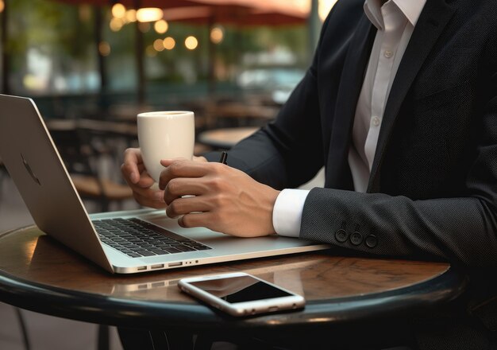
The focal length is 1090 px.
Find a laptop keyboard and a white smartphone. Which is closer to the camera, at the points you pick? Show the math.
Laptop keyboard: at (144, 239), depth ≈ 138.5 cm
White smartphone: at (241, 294), depth ≈ 115.9 cm
Compare the depths: 115.9 < 138.5
Closer to the camera: white smartphone
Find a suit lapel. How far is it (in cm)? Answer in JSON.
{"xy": [348, 104], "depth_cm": 163.3}
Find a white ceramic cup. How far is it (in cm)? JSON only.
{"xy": [165, 138], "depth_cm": 143.0}
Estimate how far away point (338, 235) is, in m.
1.346
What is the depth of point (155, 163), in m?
1.450
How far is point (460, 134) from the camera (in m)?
1.430
